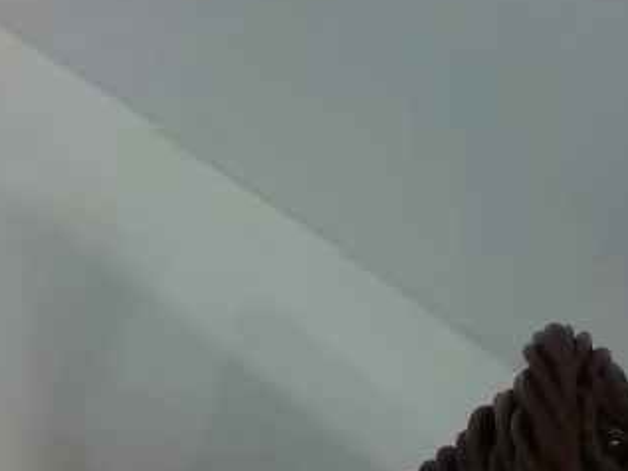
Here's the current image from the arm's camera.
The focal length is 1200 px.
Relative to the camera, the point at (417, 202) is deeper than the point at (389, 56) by 6.5cm.
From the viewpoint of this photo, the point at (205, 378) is 39.3cm away.
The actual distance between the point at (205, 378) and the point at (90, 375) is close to 5.3cm.
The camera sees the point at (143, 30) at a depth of 40.7cm.
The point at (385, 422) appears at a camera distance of 46.9cm.
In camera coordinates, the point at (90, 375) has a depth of 35.0cm.
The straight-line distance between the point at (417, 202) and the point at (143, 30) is 14.3cm.
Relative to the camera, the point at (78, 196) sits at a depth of 38.8cm.
